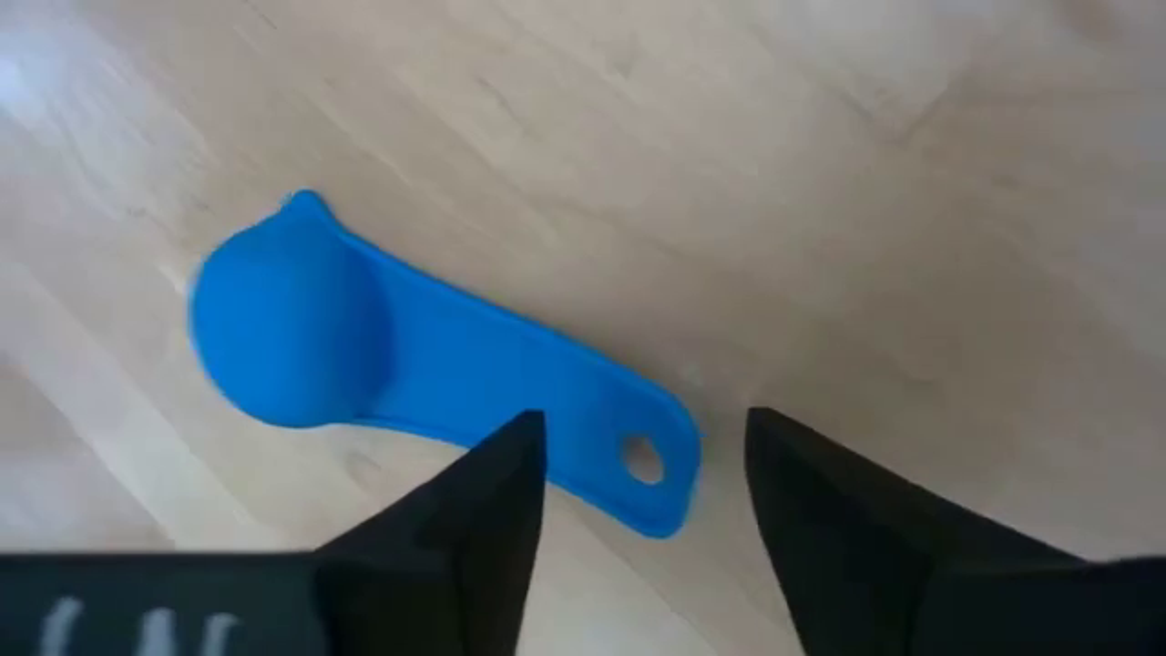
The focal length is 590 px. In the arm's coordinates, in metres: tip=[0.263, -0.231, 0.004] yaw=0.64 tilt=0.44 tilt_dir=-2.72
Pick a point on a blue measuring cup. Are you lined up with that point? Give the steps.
Blue measuring cup: at (292, 338)
Where the gripper would land: (649, 424)
Gap right in the image: about -0.072 m
Gap up in the image: about 0.014 m
Image right, in the arm's axes = (cos(yaw), sin(yaw)) = (cos(0.64), sin(0.64)) = (0.802, 0.597)
Image up, in the arm's axes = (-sin(yaw), cos(yaw)) = (-0.597, 0.802)
Move = gap right * image right + gap up * image up = -0.072 * (0.802, 0.597) + 0.014 * (-0.597, 0.802) = (-0.066, -0.032) m
Goal = tip + move = (0.263, -0.231) + (-0.066, -0.032) = (0.197, -0.263) m
Length of the move = sqrt((-0.066)^2 + (-0.032)^2) = 0.073 m
Lined up (within 0.02 m)? 0.073 >= 0.02, so no
